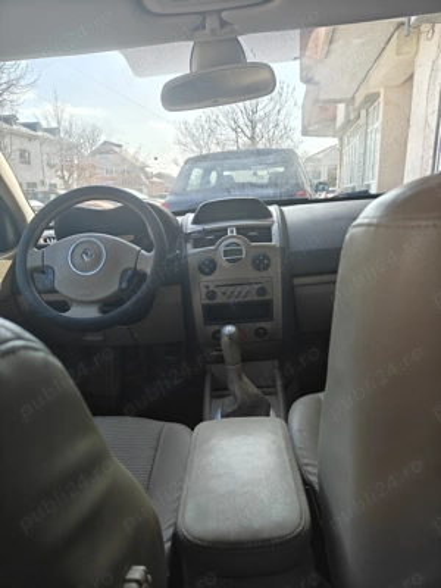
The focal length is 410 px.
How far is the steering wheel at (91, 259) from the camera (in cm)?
102.7
